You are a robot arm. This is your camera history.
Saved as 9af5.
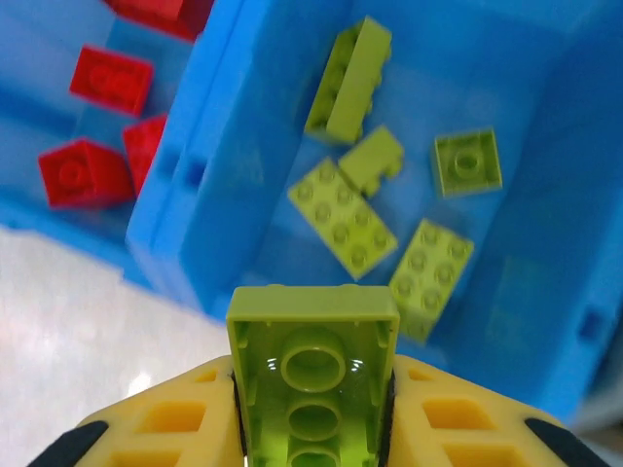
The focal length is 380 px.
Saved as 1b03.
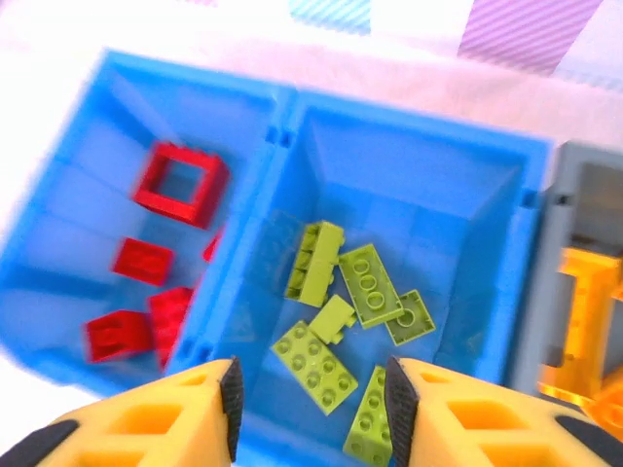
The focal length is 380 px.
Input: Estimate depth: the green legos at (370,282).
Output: 29.3 centimetres
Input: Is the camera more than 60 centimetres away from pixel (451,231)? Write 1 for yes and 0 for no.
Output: 0
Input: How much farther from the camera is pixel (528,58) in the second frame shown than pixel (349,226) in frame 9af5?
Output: 12.8 centimetres
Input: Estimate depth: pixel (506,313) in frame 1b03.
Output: 19.1 centimetres
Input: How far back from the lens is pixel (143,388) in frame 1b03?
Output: 7.4 centimetres
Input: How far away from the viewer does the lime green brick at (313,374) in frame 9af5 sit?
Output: 7.6 centimetres
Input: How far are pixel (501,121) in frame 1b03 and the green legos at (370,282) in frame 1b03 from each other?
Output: 19.0 centimetres
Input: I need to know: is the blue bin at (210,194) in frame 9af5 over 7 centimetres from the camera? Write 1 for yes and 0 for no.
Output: 1
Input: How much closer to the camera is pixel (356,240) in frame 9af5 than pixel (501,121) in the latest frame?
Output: 11.9 centimetres
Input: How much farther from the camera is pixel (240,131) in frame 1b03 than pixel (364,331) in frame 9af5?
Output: 22.6 centimetres
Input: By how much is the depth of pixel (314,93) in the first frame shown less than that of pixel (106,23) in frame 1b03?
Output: 20.7 centimetres
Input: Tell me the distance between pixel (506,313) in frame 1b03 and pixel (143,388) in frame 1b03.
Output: 17.7 centimetres
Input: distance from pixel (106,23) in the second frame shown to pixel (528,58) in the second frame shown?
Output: 44.9 centimetres
